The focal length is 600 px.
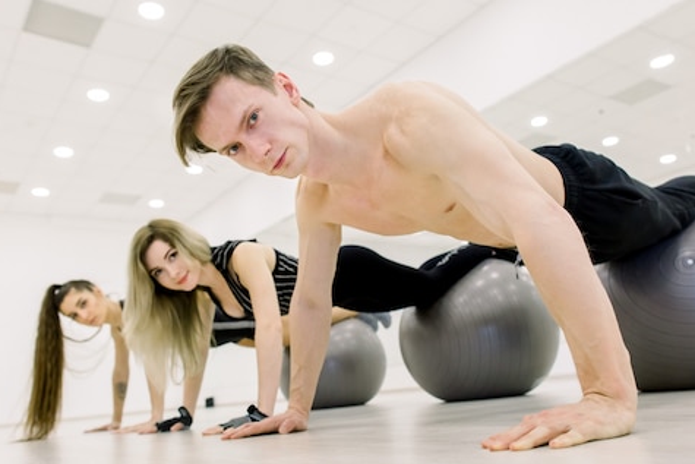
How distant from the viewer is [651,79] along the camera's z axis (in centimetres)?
460

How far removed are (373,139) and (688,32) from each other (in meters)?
3.47

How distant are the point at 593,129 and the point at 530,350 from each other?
3697 mm

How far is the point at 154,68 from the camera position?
17.5ft

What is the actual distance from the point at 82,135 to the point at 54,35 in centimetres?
174

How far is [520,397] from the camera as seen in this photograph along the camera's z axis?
8.16 ft

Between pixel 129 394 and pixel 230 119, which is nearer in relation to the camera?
pixel 230 119

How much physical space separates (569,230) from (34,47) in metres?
5.08

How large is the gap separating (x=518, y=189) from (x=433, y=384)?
175 cm

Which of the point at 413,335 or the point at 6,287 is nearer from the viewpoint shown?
the point at 413,335

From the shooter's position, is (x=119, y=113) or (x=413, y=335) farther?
(x=119, y=113)

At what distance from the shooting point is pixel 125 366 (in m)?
3.46

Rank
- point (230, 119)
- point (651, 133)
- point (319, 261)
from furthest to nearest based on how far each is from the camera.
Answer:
point (651, 133) → point (319, 261) → point (230, 119)

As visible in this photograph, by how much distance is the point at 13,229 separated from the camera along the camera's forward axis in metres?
8.69

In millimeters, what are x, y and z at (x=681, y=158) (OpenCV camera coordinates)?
(3755, -823, 6634)

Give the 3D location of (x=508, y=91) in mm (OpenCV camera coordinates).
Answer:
(1209, -1052, 4479)

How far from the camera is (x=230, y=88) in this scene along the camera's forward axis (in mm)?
1311

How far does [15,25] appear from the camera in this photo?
464 cm

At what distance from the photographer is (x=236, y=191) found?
8303 mm

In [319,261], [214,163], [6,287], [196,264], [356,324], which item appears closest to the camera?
[319,261]

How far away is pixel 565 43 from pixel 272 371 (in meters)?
3.22

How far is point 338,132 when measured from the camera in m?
1.43

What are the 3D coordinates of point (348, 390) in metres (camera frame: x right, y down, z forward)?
(0.01, 0.89, 3.35)
